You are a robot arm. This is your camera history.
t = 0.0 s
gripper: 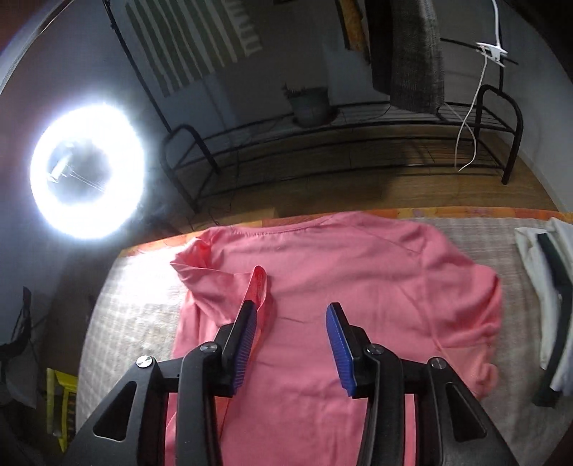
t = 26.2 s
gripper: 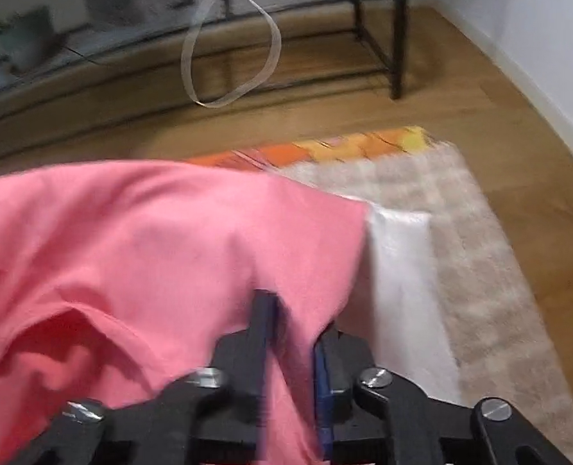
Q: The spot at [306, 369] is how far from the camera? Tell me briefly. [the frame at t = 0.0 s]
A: Depth: 0.182 metres.
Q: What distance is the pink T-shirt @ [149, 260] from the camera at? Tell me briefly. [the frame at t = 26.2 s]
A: Maybe 0.157 metres.
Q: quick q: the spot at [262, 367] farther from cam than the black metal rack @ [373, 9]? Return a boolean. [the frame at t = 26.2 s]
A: False
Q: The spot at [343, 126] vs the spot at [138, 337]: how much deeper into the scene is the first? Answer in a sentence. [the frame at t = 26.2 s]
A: That's about 0.645 metres.
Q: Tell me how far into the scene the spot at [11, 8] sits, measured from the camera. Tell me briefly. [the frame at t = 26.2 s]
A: Looks like 0.878 metres.
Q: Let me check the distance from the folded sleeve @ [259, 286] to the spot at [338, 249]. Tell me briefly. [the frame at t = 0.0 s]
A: Somewhere around 0.099 metres.
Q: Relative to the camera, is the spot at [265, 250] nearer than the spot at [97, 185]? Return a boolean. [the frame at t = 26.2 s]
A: True
